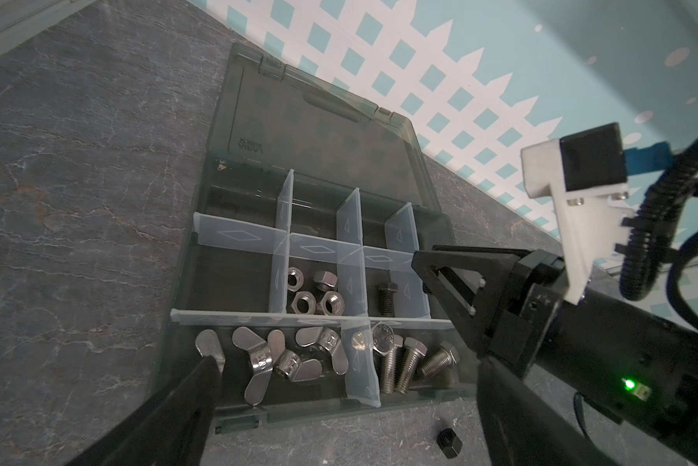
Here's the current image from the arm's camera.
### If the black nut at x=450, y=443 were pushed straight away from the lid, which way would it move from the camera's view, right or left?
Right

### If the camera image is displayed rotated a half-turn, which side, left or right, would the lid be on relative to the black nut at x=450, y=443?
Right

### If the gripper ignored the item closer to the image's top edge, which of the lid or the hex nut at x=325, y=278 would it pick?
The hex nut

